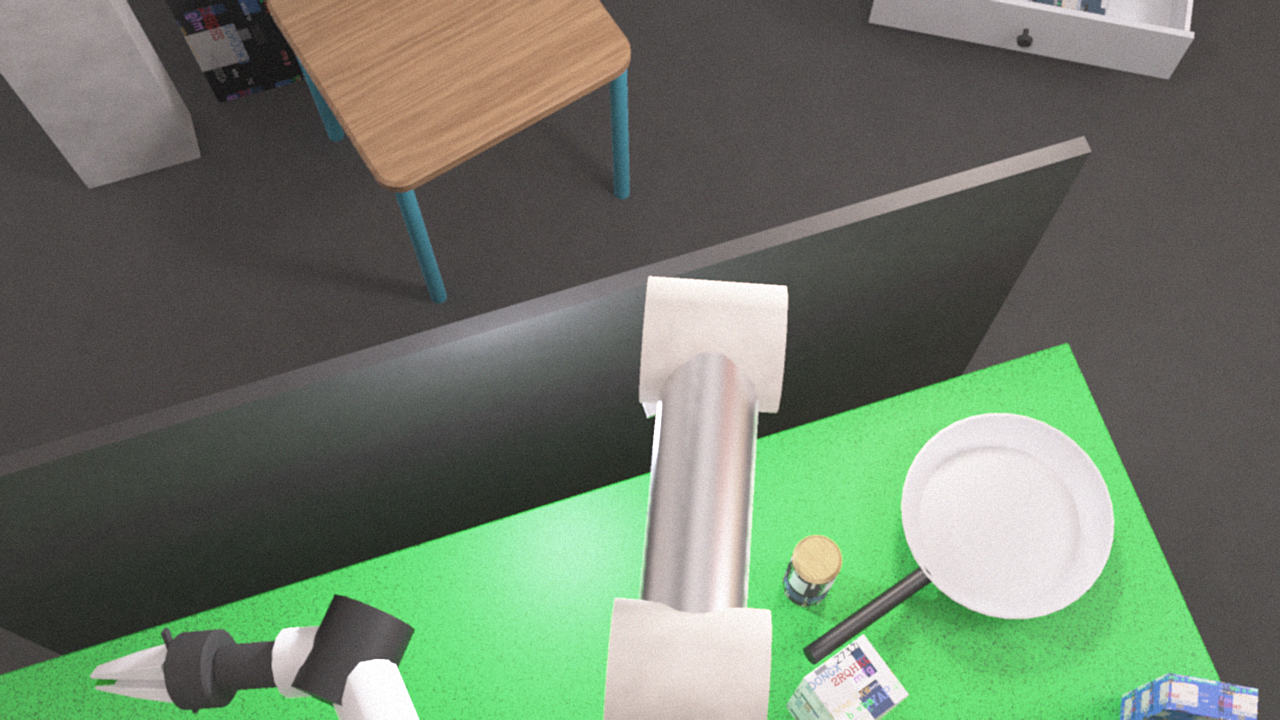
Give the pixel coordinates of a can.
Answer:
(812, 570)

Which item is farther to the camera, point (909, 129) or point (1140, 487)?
point (909, 129)

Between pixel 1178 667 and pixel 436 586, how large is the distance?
84.3cm

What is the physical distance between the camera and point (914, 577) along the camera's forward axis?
1683mm

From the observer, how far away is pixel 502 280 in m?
2.665

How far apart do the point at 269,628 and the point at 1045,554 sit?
2.923ft

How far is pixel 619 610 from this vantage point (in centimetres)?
107.0

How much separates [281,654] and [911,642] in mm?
699

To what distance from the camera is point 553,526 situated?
1.752m

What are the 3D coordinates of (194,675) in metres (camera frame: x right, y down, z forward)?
(-0.435, 0.308, 1.473)

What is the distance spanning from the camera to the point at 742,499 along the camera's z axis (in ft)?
3.733

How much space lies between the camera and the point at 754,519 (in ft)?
5.756

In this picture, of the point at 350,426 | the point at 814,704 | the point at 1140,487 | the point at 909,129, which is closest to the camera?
the point at 814,704

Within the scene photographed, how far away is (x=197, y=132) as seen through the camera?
2.770 meters

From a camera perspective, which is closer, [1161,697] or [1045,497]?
[1161,697]

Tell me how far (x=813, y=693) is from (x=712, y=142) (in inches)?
57.69

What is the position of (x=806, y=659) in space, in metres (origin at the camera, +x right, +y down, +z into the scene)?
(0.187, 0.337, 1.698)

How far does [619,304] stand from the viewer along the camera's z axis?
63.40 inches
